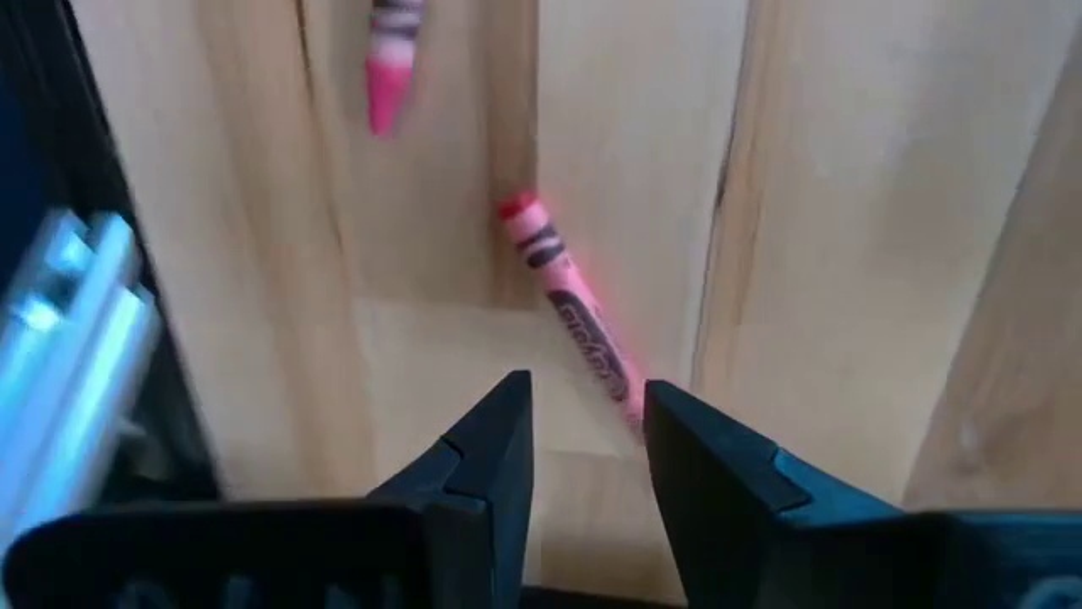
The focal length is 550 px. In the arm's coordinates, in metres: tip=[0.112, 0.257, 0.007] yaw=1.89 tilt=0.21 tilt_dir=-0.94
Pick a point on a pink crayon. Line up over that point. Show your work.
Pink crayon: pixel (567, 313)
Spot straight below the gripper: (612, 359)
Gap right in the picture ≈ -0.010 m
Gap up in the picture ≈ 0.011 m
Picture right, in the arm's axes = (cos(yaw), sin(yaw)) = (cos(1.89), sin(1.89)) = (-0.314, 0.949)
Picture up, in the arm's axes = (-sin(yaw), cos(yaw)) = (-0.949, -0.314)
Move = gap right × picture right + gap up × picture up = -0.010 × (-0.314, 0.949) + 0.011 × (-0.949, -0.314) = (-0.007, -0.013) m
New position = tip + move = (0.112, 0.257) + (-0.007, -0.013) = (0.105, 0.244) m
Length of the move = √((-0.007)² + (-0.013)²) = 0.015 m
Already lined up (within 0.02 m)? 0.015 < 0.02, so yes
